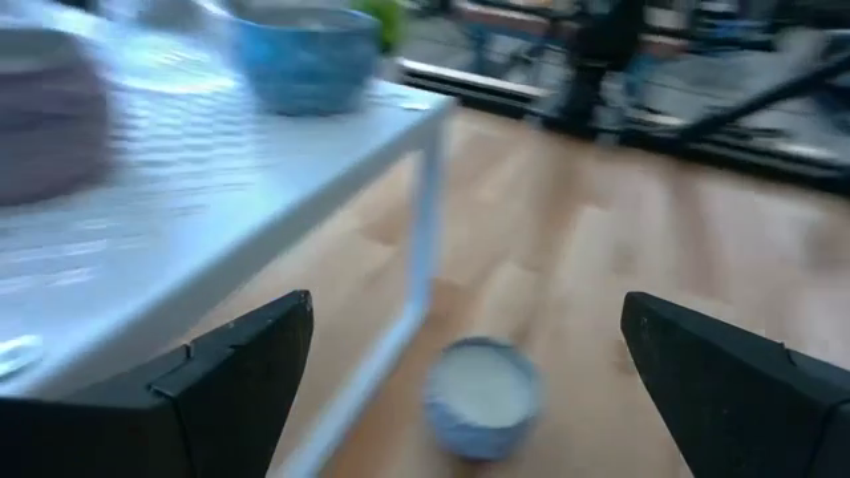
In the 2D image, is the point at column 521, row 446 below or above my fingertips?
below
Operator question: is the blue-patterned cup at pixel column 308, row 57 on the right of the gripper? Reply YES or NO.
NO
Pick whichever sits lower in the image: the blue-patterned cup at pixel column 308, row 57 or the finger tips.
the finger tips
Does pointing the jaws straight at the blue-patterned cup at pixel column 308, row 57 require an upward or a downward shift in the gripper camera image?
up
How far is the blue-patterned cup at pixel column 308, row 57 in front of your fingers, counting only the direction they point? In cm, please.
~9 centimeters
